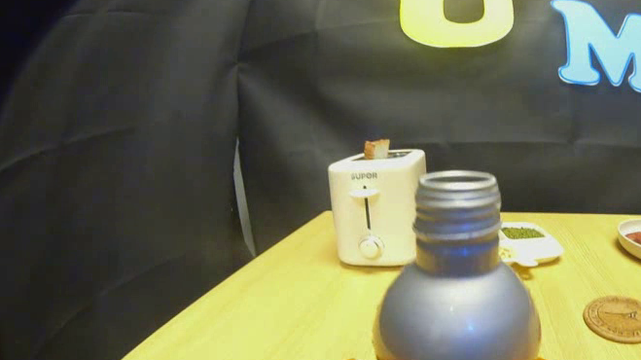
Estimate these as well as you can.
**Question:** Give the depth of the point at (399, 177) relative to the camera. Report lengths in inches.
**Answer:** 15.6

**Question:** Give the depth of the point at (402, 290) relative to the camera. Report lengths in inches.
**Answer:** 3.8

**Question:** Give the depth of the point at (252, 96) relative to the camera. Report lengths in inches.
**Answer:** 35.4

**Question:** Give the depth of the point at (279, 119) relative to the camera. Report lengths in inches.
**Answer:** 34.3

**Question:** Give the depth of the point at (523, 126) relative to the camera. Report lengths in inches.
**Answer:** 24.3

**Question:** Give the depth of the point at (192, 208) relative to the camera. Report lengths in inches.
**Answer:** 32.3

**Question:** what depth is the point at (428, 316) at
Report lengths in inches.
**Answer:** 3.3

